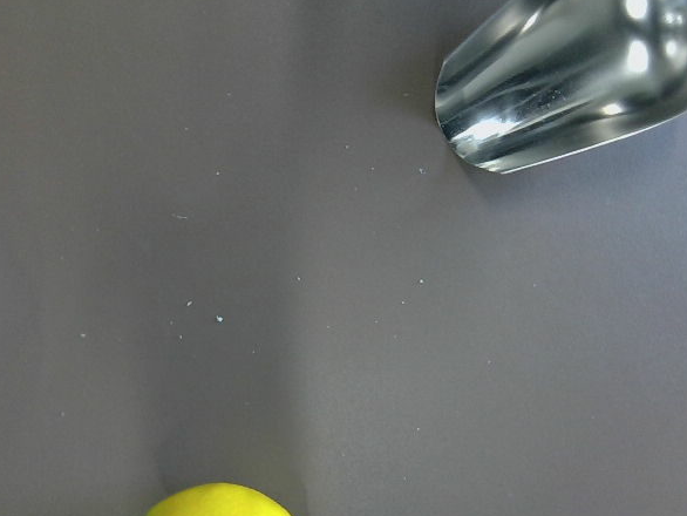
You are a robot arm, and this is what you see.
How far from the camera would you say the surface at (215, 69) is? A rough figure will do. 30cm
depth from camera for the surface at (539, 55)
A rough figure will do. 27cm
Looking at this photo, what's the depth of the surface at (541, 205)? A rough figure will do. 30cm
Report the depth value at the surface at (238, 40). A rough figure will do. 30cm
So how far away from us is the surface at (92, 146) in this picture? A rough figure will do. 31cm
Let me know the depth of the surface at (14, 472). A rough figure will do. 32cm
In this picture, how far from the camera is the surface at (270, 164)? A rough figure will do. 31cm
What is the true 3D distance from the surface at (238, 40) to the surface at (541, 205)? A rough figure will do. 19cm
